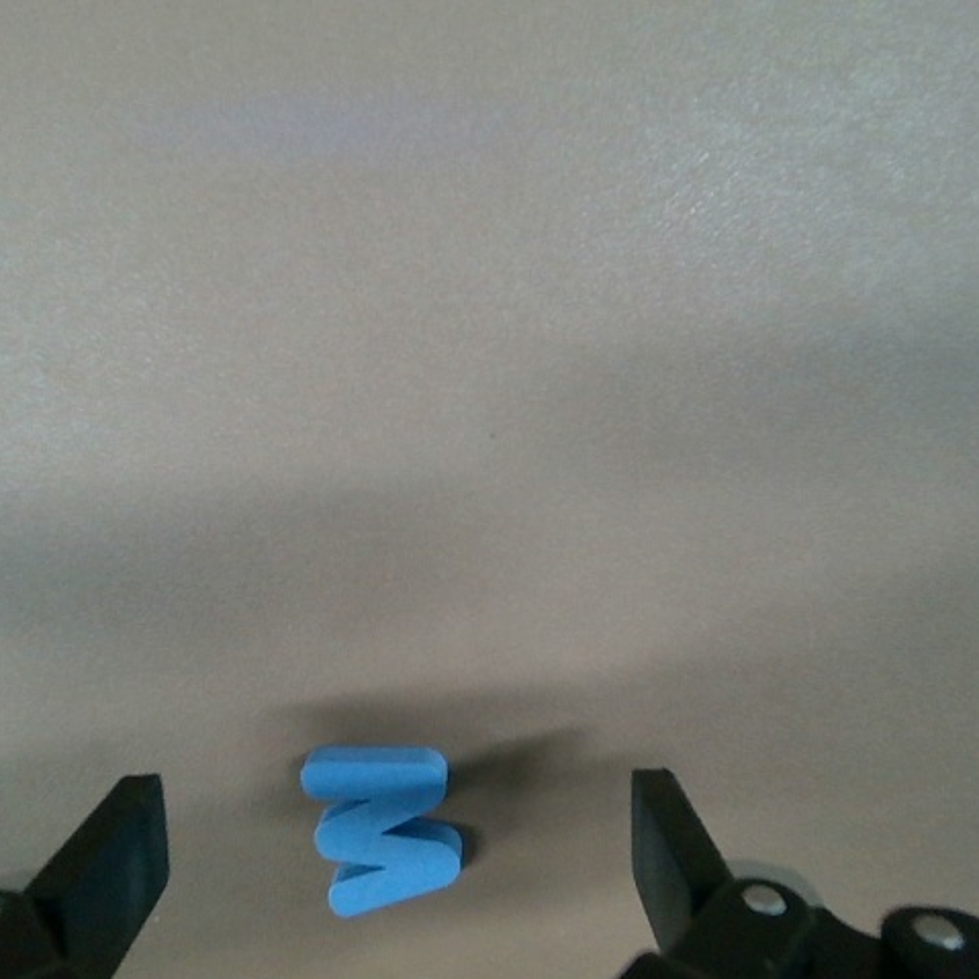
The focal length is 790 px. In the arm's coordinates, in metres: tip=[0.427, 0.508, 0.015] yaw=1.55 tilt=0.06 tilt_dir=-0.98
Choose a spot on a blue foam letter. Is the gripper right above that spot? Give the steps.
Blue foam letter: at (399, 857)
Going straight down, the gripper lands at: (404, 758)
Offset right in the image ≈ -0.002 m
Offset up in the image ≈ -0.024 m
Image right, in the arm's axes = (cos(yaw), sin(yaw)) = (cos(1.55), sin(1.55)) = (0.021, 1.000)
Image up, in the arm's axes = (-sin(yaw), cos(yaw)) = (-1.000, 0.021)
Move = offset right · image right + offset up · image up = -0.002 · (0.021, 1.000) + (-0.024) · (-1.000, 0.021) = (0.024, -0.003) m
Target = tip + move = (0.427, 0.508) + (0.024, -0.003) = (0.451, 0.505) m
Distance to move = √(0.024² + (-0.003)²) = 0.024 m
Lined up (within 0.02 m)? 0.024 ≥ 0.02, so no
